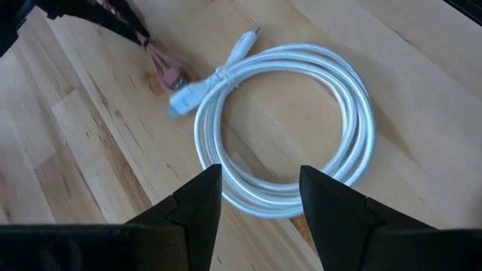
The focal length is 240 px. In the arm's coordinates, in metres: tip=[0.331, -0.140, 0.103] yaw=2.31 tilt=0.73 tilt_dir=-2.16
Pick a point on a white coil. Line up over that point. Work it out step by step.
White coil: at (293, 129)
Spot straight below the gripper: (279, 200)
Gap right in the image ≈ 0.014 m
Gap up in the image ≈ 0.062 m
Image right, in the arm's axes = (cos(yaw), sin(yaw)) = (cos(2.31), sin(2.31)) = (-0.674, 0.739)
Image up, in the arm's axes = (-sin(yaw), cos(yaw)) = (-0.739, -0.674)
Move = gap right × image right + gap up × image up = 0.014 × (-0.674, 0.739) + 0.062 × (-0.739, -0.674) = (-0.055, -0.031) m
Target = tip + move = (0.331, -0.140) + (-0.055, -0.031) = (0.276, -0.171) m
Distance to move = √((-0.055)² + (-0.031)²) = 0.063 m
Lined up to begin with (within 0.02 m)? 0.063 ≥ 0.02, so no
